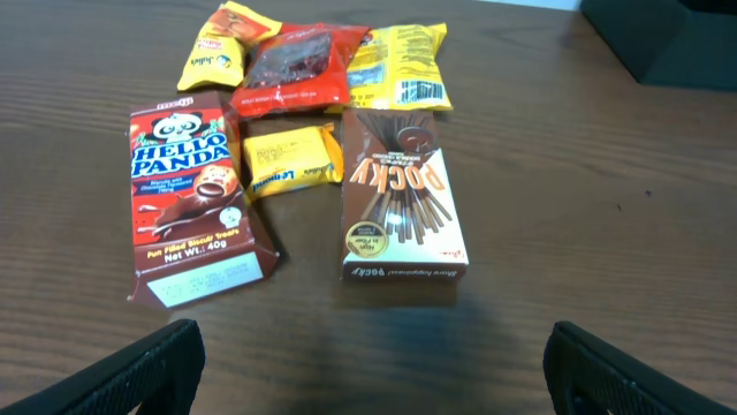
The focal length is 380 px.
Input: In this image, which way should the gripper move vertically to get farther from the red snack packet near column 295, row 80? Answer up or down.
Output: down
Input: Determine whether a 0.1 metres forward translation of the gripper leaves the fingertips short of the point level with the red snack packet near column 295, row 80.
Output: yes
Input: gripper too close to the red snack packet near column 295, row 80. which way should it move sideways, left or right?
Output: right
